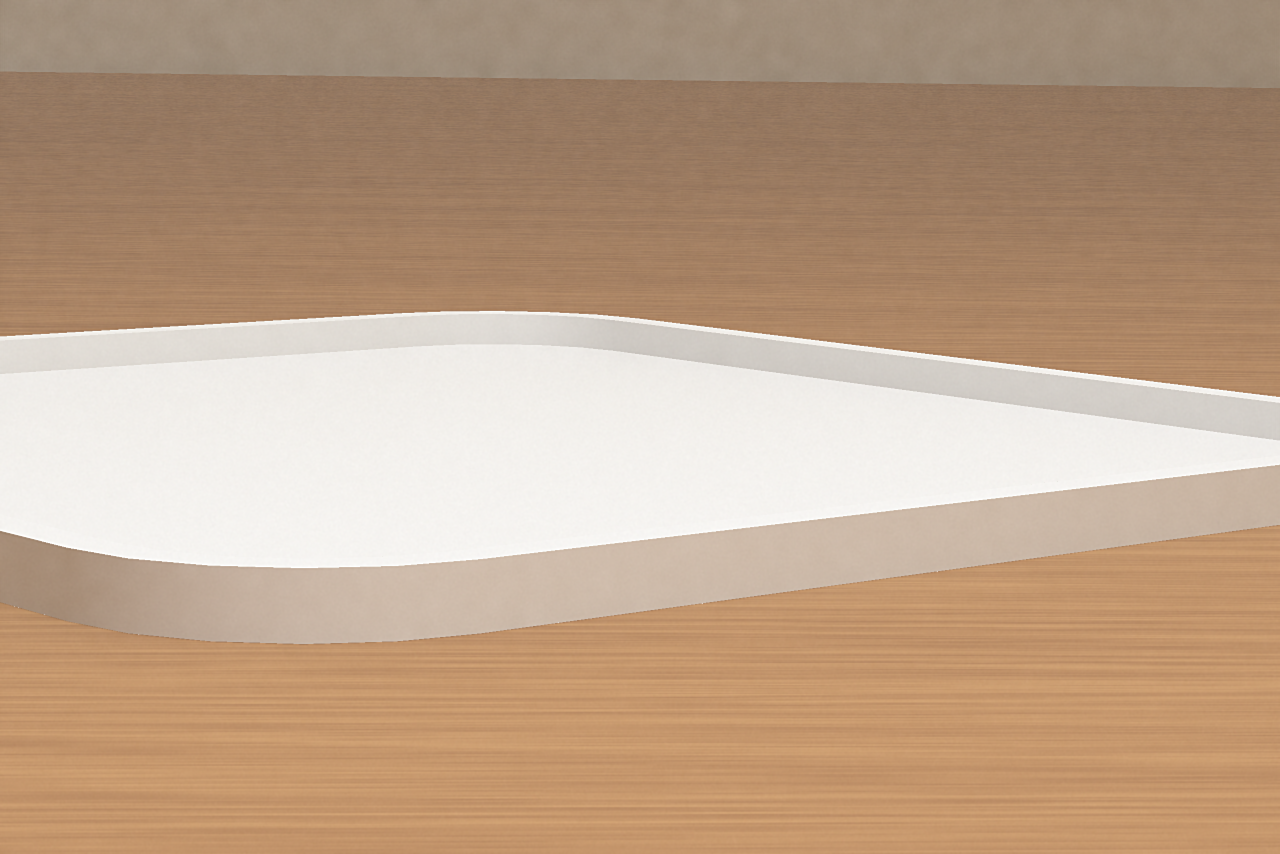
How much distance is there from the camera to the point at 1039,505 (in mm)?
559

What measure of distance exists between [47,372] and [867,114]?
217.4cm

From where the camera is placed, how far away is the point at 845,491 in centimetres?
61.2

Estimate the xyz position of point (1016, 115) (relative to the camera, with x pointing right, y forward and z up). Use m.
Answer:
(0.328, 2.953, 0.272)

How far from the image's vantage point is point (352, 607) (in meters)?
0.476

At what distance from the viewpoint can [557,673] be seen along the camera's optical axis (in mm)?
457

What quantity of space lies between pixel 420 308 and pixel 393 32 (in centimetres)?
318.1

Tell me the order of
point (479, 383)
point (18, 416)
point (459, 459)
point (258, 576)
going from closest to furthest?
point (258, 576) < point (459, 459) < point (18, 416) < point (479, 383)

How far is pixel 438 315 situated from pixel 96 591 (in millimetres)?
381

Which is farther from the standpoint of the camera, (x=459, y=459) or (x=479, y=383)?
(x=479, y=383)

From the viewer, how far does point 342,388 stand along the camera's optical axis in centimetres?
76.4

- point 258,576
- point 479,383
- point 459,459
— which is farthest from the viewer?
point 479,383

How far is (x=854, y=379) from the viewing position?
78.9 cm

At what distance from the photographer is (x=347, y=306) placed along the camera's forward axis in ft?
3.293

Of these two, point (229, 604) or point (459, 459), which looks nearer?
point (229, 604)

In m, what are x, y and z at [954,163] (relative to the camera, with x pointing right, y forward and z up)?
(0.186, 2.005, 0.156)

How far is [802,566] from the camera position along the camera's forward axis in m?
0.525

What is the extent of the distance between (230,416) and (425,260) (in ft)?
1.582

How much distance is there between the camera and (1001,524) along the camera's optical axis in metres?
0.553

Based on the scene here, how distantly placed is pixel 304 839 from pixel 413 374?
434mm

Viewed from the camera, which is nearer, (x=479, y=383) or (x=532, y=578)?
(x=532, y=578)

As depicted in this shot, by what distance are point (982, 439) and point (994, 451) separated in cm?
1.9

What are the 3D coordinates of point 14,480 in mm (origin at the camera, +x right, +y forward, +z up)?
(-113, 611, -10)
